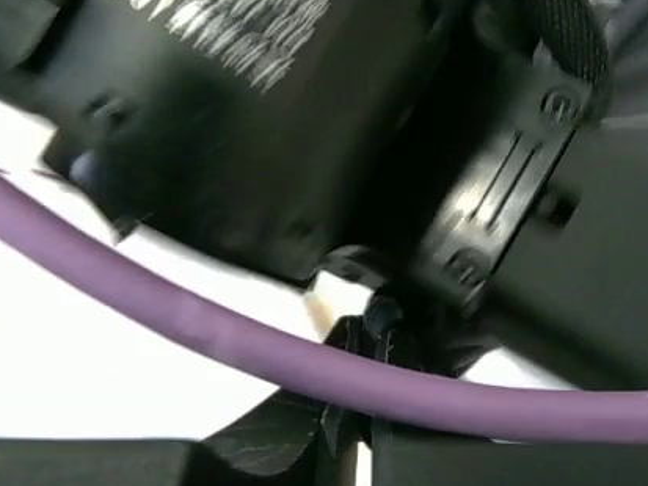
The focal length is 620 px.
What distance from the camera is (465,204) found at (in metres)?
0.119

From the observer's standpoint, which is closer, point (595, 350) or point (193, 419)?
point (595, 350)

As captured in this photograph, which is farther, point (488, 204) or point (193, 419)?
point (193, 419)

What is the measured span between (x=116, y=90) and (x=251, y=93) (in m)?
0.017

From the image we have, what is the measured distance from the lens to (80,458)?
0.035 m

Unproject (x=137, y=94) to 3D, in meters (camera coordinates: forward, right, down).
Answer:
(0.081, -0.023, -0.019)

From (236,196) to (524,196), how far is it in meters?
0.060

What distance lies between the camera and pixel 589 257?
0.113 meters

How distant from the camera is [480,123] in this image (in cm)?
12.0

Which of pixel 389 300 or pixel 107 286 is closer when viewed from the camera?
pixel 107 286

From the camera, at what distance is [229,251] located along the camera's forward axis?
0.087 m

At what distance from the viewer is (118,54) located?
0.081m

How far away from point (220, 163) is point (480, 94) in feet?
0.202

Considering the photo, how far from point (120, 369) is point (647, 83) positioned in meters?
0.428

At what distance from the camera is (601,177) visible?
115 millimetres

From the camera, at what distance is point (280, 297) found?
1.491 ft

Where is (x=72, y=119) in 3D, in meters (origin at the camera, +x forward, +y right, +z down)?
(0.081, -0.031, -0.015)
